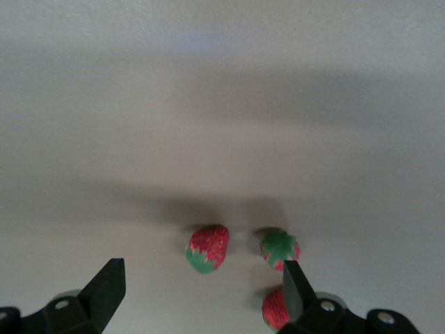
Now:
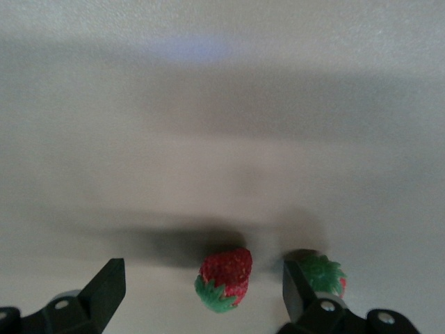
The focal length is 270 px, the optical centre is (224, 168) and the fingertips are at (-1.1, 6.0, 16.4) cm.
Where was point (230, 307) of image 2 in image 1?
[211, 269]
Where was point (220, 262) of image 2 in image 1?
[203, 237]
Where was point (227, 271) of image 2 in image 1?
[208, 243]
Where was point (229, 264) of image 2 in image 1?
[210, 238]
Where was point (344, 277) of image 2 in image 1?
[298, 247]
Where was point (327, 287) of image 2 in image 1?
[283, 253]
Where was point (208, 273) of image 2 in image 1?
[194, 244]
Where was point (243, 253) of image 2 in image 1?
[222, 230]
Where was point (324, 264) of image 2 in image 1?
[283, 236]
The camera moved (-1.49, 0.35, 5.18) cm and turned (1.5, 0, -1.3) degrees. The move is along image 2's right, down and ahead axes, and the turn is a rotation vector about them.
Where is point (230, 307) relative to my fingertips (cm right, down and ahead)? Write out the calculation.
In image 1: (211, 269)
Lens distortion: small
Without the rotation = (211, 269) rotated by (-1.5, 0, 1.3) degrees = (208, 277)
Disparity in y = 277 − 307 = -30 px
Pixels from centre = 277 − 168 = 109 px
Depth = (focal length × move down − pixels from centre × move ahead) ÷ disparity = (270 × 0.35 − 109 × 5.18) ÷ (-30) = (94.5 − 564.62) ÷ (-30) = -470.12 ÷ (-30) = 15.7 cm
Right of the camera = (x − centre x) × depth ÷ focal length = (230 − 224) × 15.7 ÷ 270 = 0.3 cm
Down from the camera = (y − centre y) × depth ÷ focal length = (307 − 168) × 15.7 ÷ 270 = 8.1 cm
From the fingertips = (right, down, depth) − fingertips = (0.3, 8.1, 15.7) − (-1.1, 6.0, 16.4) = (1.4, 2.1, -0.7) cm
Between the fingers? no
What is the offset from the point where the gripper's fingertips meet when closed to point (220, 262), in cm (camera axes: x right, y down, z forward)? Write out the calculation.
In image 1: (203, 237)
Lens distortion: small
Without the rotation = (203, 237) rotated by (-1.5, 0, 1.3) degrees = (201, 244)
Disparity in x = 201 − 220 = -19 px
Pixels from centre = 201 − 224 = -23 px
Depth = (focal length × move right − pixels from centre × move ahead) ÷ disparity = (270 × (-1.49) − (-23) × 5.18) ÷ (-19) = (-402.3 − (-119.14)) ÷ (-19) = -283.16 ÷ (-19) = 14.9 cm
Right of the camera = (x − centre x) × depth ÷ focal length = (220 − 224) × 14.9 ÷ 270 = -0.2 cm
Down from the camera = (y − centre y) × depth ÷ focal length = (262 − 168) × 14.9 ÷ 270 = 5.2 cm
From the fingertips = (right, down, depth) − fingertips = (-0.2, 5.2, 14.9) − (-1.1, 6.0, 16.4) = (0.9, -0.8, -1.5) cm
Between the fingers? yes
